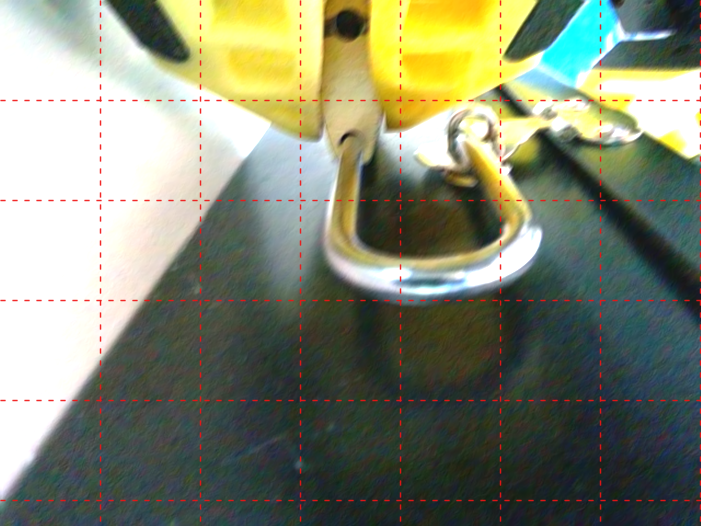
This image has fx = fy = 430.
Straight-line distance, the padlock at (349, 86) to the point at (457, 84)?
0.7 inches
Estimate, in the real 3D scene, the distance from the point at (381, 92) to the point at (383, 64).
0.3 inches
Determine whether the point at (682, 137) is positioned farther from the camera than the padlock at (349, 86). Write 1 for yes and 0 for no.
1
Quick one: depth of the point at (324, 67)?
2.9 inches
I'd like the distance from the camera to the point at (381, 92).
2.9 inches
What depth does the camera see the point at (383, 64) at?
2.5 inches
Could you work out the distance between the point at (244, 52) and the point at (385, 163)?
1.4 inches
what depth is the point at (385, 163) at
3.6 inches
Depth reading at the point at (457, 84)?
2.8 inches
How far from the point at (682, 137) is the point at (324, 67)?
4.8 inches
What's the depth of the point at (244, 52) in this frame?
2.8 inches
